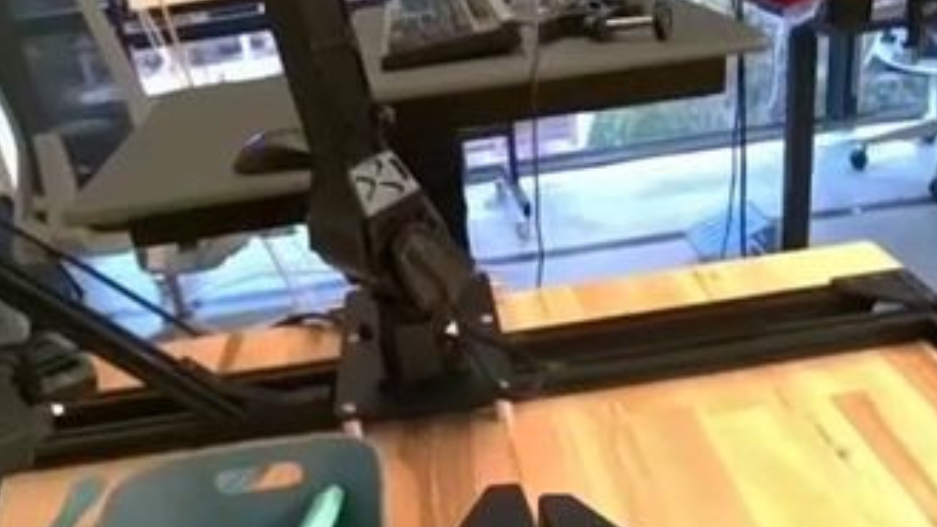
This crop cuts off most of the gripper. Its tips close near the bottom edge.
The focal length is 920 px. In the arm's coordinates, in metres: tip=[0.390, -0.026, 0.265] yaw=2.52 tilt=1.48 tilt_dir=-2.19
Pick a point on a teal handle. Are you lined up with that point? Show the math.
Teal handle: at (323, 511)
Where the gripper would land if lowered vertically: below the image
Gap right in the image ≈ -0.110 m
Gap up in the image ≈ 0.322 m
Image right, in the arm's axes = (cos(yaw), sin(yaw)) = (cos(2.52), sin(2.52)) = (-0.813, 0.582)
Image up, in the arm's axes = (-sin(yaw), cos(yaw)) = (-0.582, -0.813)
Move = gap right × image right + gap up × image up = -0.110 × (-0.813, 0.582) + 0.322 × (-0.582, -0.813) = (-0.098, -0.326) m
Goal = tip + move = (0.390, -0.026) + (-0.098, -0.326) = (0.292, -0.352) m
Distance to move = √((-0.098)² + (-0.326)²) = 0.340 m
Lined up (within 0.02 m)? 0.340 ≥ 0.02, so no
